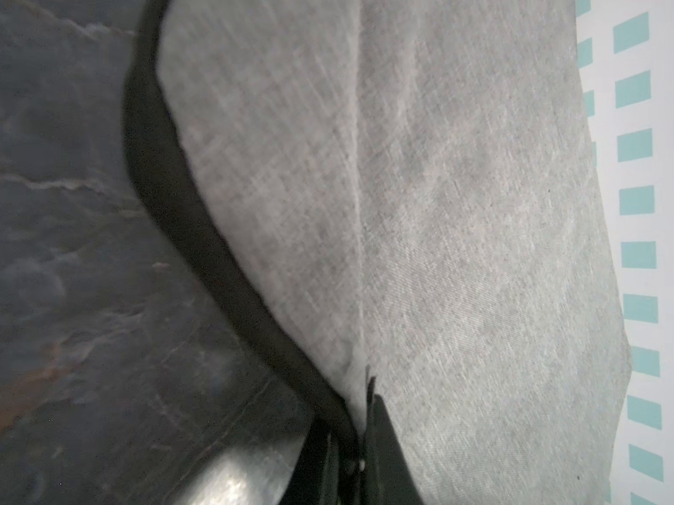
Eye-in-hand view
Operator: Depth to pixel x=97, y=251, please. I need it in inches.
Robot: It's 3.0 in away.
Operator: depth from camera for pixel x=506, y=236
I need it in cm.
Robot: Looks like 16.2 cm.
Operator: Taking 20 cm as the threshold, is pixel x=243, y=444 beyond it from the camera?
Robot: nope
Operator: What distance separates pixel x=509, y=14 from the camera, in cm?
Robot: Its depth is about 14.7 cm.
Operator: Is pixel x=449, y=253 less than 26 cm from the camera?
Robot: yep
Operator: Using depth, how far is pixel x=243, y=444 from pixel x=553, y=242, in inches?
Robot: Best guess: 9.1 in.
